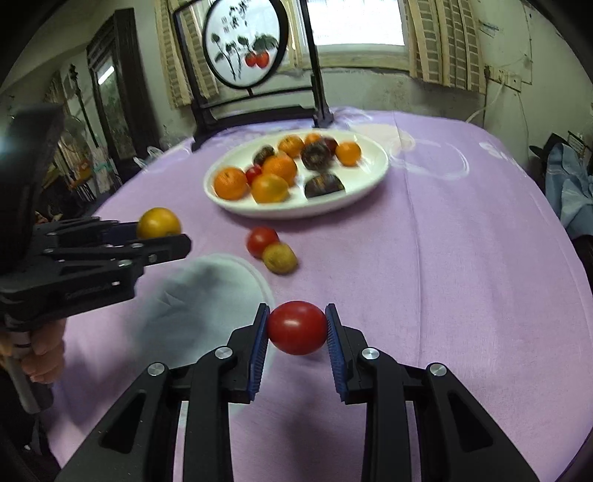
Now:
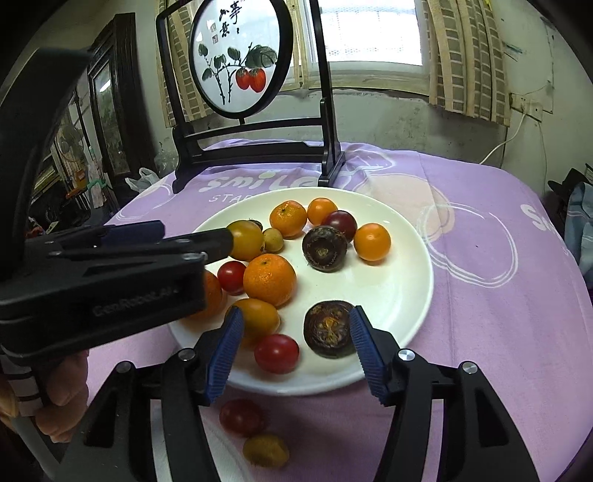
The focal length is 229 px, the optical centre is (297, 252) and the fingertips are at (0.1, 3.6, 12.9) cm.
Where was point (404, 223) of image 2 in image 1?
[372, 143]
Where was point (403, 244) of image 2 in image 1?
[371, 154]
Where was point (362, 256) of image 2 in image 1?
[341, 161]
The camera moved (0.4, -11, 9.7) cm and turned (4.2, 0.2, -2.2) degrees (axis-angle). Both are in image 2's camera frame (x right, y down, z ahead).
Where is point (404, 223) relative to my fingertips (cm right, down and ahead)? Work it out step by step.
In image 1: (372, 143)
Lens distortion: too large to triangulate
Depth ≈ 22.4 cm
Right of the camera ≈ 11.3 cm
Down from the camera ≈ -3.2 cm
Offset = (right, down, depth) − fingertips = (11.3, -3.2, 22.4) − (0.1, 3.6, 12.9) = (11.2, -6.8, 9.5) cm
If I closed now, would that point be between the fingertips? no
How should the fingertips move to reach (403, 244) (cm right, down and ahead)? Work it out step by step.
In image 1: (371, 154)
Lens distortion: too large to triangulate
Depth ≈ 21.5 cm
Right of the camera ≈ 10.8 cm
Down from the camera ≈ -0.8 cm
Offset = (right, down, depth) − fingertips = (10.8, -0.8, 21.5) − (0.1, 3.6, 12.9) = (10.7, -4.4, 8.6) cm
If I closed now, would that point be between the fingertips? no
